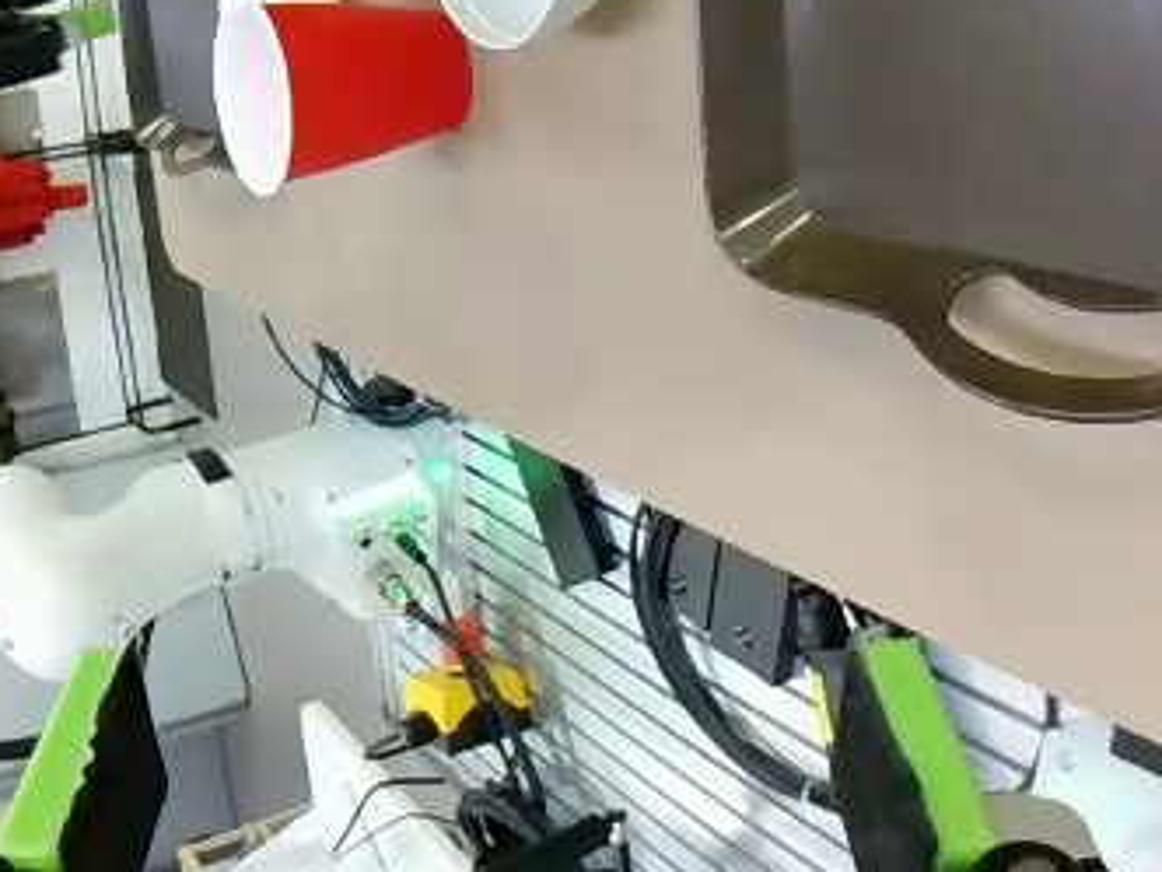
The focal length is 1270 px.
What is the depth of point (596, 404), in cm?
58.6
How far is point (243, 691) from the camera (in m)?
4.298
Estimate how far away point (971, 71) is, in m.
0.358
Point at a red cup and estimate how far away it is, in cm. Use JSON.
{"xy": [327, 89], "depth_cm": 57.0}
